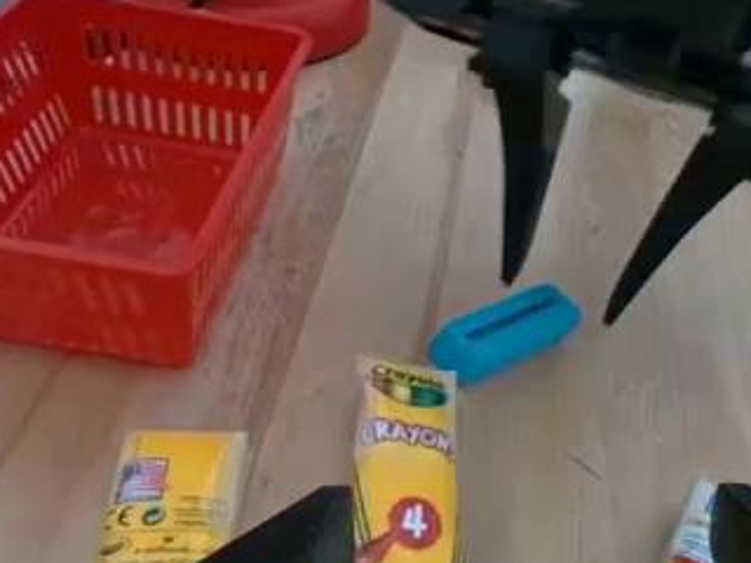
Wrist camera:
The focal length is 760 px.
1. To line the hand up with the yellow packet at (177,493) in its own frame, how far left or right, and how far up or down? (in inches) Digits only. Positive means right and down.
-3.4, 1.6
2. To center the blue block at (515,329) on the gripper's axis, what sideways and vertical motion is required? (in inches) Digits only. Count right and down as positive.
0.4, 0.9
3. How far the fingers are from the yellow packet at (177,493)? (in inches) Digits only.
4.9
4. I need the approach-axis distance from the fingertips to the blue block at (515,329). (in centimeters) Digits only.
16.9
